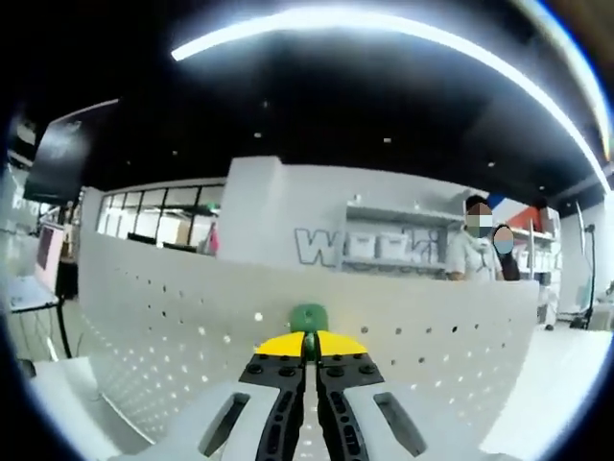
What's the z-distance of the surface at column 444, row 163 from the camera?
~7.5 ft
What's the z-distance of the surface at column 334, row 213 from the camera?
~8.6 ft
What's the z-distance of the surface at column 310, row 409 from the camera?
~0.4 ft
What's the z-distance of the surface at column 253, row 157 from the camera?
~9.1 ft
